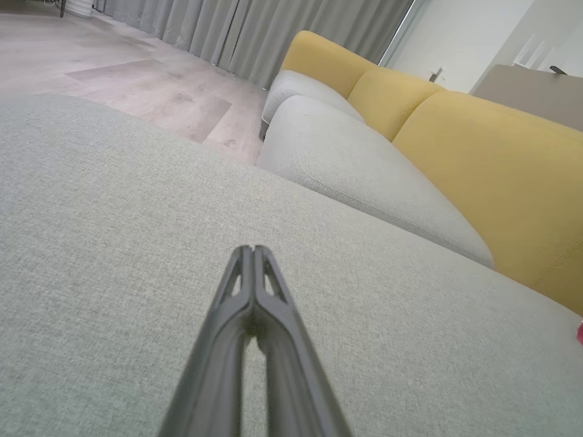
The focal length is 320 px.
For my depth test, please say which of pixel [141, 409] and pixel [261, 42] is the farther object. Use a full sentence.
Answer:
Given pixel [141, 409] and pixel [261, 42], the farther one from the lens is pixel [261, 42].
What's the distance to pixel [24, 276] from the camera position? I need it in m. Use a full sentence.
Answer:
Looking through the camera, pixel [24, 276] is about 0.15 metres away.
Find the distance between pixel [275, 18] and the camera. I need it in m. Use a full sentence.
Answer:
Seen from the camera, pixel [275, 18] lies at a depth of 3.19 metres.
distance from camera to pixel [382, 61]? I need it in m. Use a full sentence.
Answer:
The image puts pixel [382, 61] at a depth of 3.34 metres.
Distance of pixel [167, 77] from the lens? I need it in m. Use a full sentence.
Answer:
Along the camera's viewing axis, pixel [167, 77] is 2.06 metres out.
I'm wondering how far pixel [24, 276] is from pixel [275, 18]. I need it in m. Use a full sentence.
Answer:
The real-world distance between pixel [275, 18] and pixel [24, 276] is approximately 3.65 metres.
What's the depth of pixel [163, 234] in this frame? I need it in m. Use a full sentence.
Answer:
Seen from the camera, pixel [163, 234] lies at a depth of 0.23 metres.
